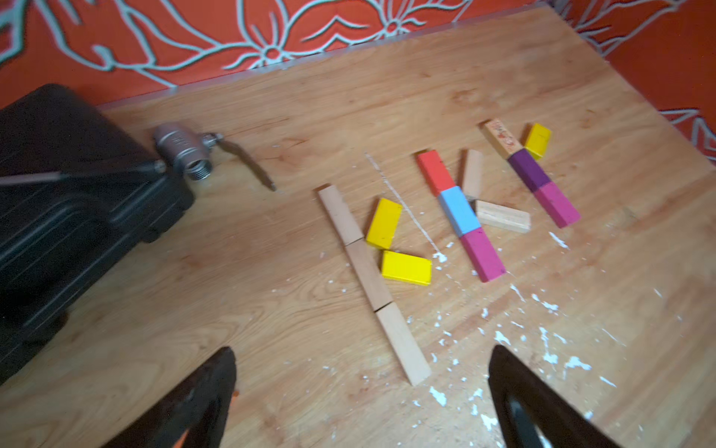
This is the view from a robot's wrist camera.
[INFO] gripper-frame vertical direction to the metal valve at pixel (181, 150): up
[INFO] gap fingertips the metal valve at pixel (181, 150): 30.0 cm
